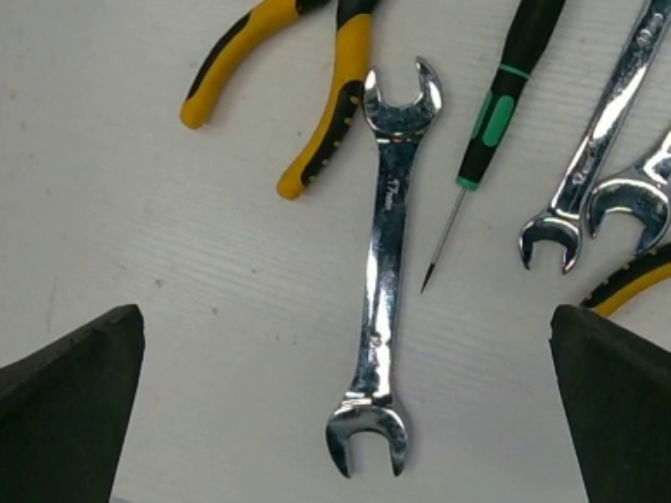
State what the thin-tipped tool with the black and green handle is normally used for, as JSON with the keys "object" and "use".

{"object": "screwdriver", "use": "turning small screws"}

How far into the scene is the loose tools at (x=388, y=249), counting from the camera?

Close to 29.2 cm.

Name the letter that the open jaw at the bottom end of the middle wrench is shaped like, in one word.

U

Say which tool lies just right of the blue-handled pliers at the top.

A wrench, but the pliers' handles are yellow and black.

